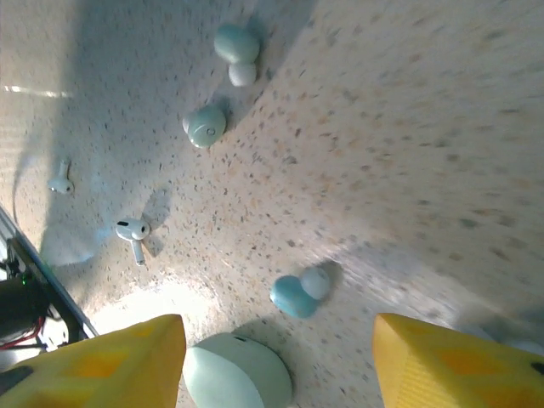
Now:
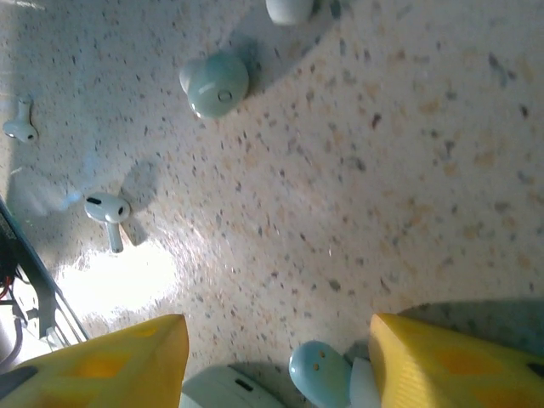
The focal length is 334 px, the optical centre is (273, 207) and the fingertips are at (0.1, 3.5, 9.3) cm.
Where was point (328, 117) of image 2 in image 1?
[273, 136]
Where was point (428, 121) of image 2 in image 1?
[323, 127]
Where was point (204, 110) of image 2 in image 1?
[199, 142]
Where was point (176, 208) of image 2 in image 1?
[184, 218]
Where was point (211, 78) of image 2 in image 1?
[202, 121]
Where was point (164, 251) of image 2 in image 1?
[176, 254]
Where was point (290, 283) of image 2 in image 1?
[264, 251]
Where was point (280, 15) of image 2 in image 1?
[237, 81]
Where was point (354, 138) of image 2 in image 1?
[288, 145]
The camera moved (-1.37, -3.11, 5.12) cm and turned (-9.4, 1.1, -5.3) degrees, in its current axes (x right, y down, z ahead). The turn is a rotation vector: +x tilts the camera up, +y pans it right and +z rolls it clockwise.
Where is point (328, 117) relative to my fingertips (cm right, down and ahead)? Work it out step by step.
Same point in image 1: (273, 136)
Lens distortion: small
Without the rotation = (273, 136) rotated by (9.4, -1.1, 5.3) degrees = (276, 76)
Disparity in x = 276 − 328 = -52 px
Pixels from centre = 276 − 273 = 3 px
Depth = (focal length × move right − pixels from centre × move ahead) / disparity = (334 × (-1.37) − 3 × 5.12) / (-52) = (-457.58 − 15.36) / (-52) = -472.94 / (-52) = 9.1 cm
Right of the camera = (x − centre x) × depth / focal length = (328 − 273) × 9.1 / 334 = 1.5 cm
Down from the camera = (y − centre y) × depth / focal length = (117 − 207) × 9.1 / 334 = -2.5 cm
From the fingertips = (right, down, depth) − fingertips = (1.5, -2.5, 9.1) − (0.1, 3.5, 9.3) = (1.4, -6.0, -0.2) cm
Between the fingers? no
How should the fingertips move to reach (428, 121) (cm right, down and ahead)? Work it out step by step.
Same point in image 1: (323, 127)
Lens distortion: small
Without the rotation = (323, 127) rotated by (9.4, -1.1, 5.3) degrees = (329, 72)
Disparity in x = 329 − 428 = -99 px
Pixels from centre = 329 − 273 = 56 px
Depth = (focal length × move right − pixels from centre × move ahead) / disparity = (334 × (-1.37) − 56 × 5.12) / (-99) = (-457.58 − 286.72) / (-99) = -744.3 / (-99) = 7.5 cm
Right of the camera = (x − centre x) × depth / focal length = (428 − 273) × 7.5 / 334 = 3.5 cm
Down from the camera = (y − centre y) × depth / focal length = (121 − 207) × 7.5 / 334 = -1.9 cm
From the fingertips = (right, down, depth) − fingertips = (3.5, -1.9, 7.5) − (0.1, 3.5, 9.3) = (3.4, -5.4, -1.8) cm
Between the fingers? no
